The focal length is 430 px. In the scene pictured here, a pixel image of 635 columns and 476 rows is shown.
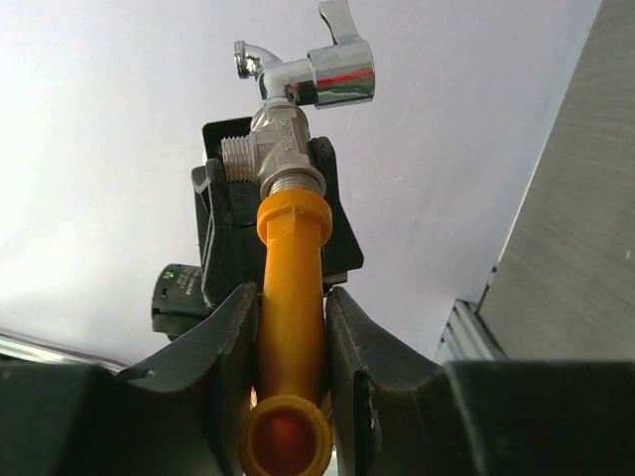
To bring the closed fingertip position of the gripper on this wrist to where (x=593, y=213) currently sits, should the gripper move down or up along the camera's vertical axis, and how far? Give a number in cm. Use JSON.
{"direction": "up", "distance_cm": 4.3}

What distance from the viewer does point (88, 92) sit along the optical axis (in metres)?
0.658

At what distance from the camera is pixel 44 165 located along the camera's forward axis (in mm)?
701

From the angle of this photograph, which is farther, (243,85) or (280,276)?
(243,85)

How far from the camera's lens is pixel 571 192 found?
468 millimetres

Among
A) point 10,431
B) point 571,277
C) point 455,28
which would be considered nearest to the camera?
point 10,431

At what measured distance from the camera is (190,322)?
311 mm

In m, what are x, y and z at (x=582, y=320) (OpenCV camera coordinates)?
(0.240, 0.075, 0.395)

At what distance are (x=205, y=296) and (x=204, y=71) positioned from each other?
51.7 cm

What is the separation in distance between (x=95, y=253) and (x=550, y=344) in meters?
0.705

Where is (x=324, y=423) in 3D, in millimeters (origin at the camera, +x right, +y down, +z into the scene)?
(2, 41, 93)

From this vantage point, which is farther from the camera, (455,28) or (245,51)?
(455,28)

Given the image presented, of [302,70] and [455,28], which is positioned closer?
[302,70]

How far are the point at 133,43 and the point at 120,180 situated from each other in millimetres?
215

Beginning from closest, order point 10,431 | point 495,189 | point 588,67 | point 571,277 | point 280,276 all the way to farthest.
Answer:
point 10,431 → point 280,276 → point 571,277 → point 588,67 → point 495,189

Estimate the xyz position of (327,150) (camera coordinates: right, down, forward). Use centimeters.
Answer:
(0.4, -3.5, 17.5)

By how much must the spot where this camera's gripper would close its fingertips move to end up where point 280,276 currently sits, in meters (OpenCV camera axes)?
(-0.002, -0.009, -0.021)

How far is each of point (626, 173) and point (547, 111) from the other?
26.5 cm

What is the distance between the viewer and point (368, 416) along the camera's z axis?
61 mm

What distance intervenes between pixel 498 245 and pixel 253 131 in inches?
23.28

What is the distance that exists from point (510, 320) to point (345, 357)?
0.498 meters

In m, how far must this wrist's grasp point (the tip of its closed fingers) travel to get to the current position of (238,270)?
0.056

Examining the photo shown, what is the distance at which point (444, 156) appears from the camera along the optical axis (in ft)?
2.116

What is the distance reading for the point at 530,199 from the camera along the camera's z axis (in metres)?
0.555

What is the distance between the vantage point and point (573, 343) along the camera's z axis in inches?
15.70

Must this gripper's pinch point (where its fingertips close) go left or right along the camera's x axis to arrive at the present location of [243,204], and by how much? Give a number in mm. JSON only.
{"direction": "left", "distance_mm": 22}

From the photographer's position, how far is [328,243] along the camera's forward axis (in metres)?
0.206
